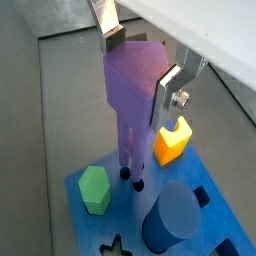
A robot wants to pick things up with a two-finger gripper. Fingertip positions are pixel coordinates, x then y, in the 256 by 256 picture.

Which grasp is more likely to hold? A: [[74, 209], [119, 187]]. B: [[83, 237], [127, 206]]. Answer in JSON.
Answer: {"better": "A", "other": "slips"}

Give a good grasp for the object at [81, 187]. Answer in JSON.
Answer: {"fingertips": [[76, 203], [115, 183]]}

